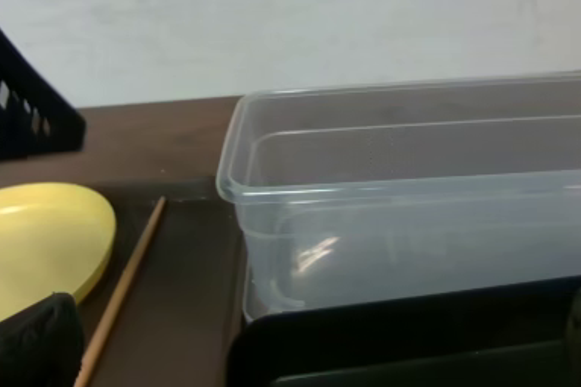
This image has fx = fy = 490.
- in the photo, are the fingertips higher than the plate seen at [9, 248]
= no
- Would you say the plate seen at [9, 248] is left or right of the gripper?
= left
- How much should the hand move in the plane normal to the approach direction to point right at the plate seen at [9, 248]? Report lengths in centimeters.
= left by 23.6, then down by 15.0
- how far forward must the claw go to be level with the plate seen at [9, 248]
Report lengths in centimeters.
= 24.0
